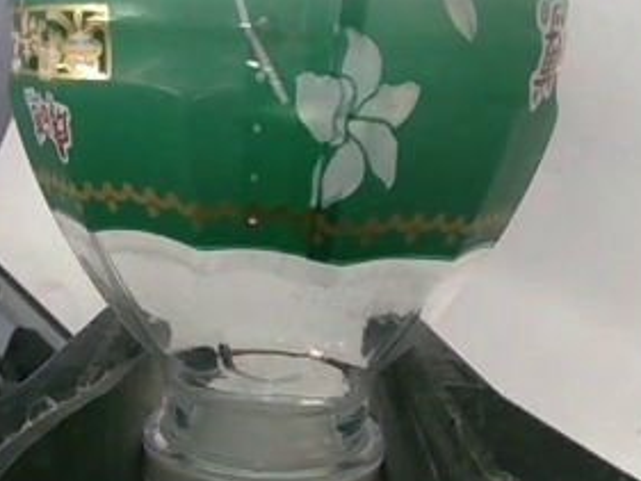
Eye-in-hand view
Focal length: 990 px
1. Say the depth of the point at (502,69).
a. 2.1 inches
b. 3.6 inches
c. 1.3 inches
b
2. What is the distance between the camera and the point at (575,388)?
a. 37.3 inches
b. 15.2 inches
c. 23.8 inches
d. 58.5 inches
b
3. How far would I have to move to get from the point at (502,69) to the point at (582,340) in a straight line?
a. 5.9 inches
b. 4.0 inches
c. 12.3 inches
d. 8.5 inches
c
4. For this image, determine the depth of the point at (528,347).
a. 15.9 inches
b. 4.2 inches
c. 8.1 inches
a
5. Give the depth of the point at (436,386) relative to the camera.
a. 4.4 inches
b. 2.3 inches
a
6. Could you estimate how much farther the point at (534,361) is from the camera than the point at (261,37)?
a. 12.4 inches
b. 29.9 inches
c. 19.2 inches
a
